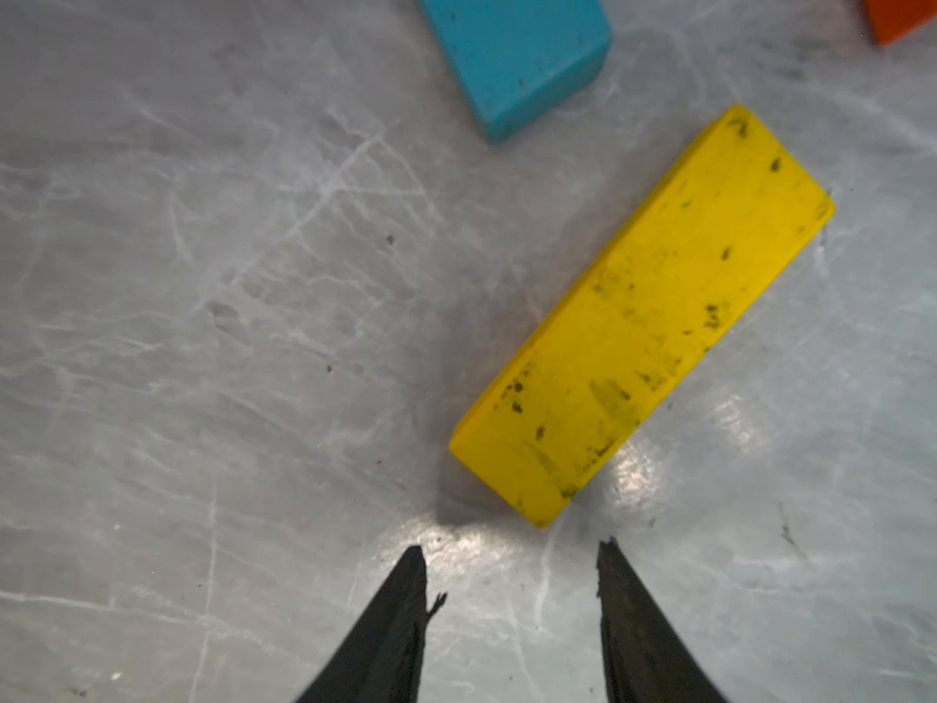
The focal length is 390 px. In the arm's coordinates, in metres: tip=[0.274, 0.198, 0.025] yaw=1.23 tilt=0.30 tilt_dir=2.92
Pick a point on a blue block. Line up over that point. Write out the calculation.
Blue block: pixel (527, 50)
Going straight down, the gripper lands at: (518, 532)
Offset right in the picture: about 0.001 m
Offset up in the picture: about 0.104 m
Picture right, in the arm's axes = (cos(yaw), sin(yaw)) = (cos(1.23), sin(1.23)) = (0.334, 0.942)
Picture up, in the arm's axes = (-sin(yaw), cos(yaw)) = (-0.942, 0.334)
Move = offset right * picture right + offset up * picture up = 0.001 * (0.334, 0.942) + 0.104 * (-0.942, 0.334) = (-0.098, 0.036) m
New position = tip + move = (0.274, 0.198) + (-0.098, 0.036) = (0.176, 0.234) m
Length of the move = sqrt((-0.098)^2 + 0.036^2) = 0.104 m
Lined up already (within 0.02 m)? 0.104 >= 0.02, so no
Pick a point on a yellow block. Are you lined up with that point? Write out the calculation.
Yellow block: pixel (734, 211)
Going straight down, the gripper lands at: (518, 532)
Offset right in the picture: about 0.045 m
Offset up in the picture: about 0.077 m
Picture right, in the arm's axes = (cos(yaw), sin(yaw)) = (cos(1.23), sin(1.23)) = (0.334, 0.942)
Picture up, in the arm's axes = (-sin(yaw), cos(yaw)) = (-0.942, 0.334)
Move = offset right * picture right + offset up * picture up = 0.045 * (0.334, 0.942) + 0.077 * (-0.942, 0.334) = (-0.058, 0.068) m
New position = tip + move = (0.274, 0.198) + (-0.058, 0.068) = (0.216, 0.266) m
Length of the move = sqrt((-0.058)^2 + 0.068^2) = 0.089 m
Lined up (within 0.02 m)? 0.089 >= 0.02, so no
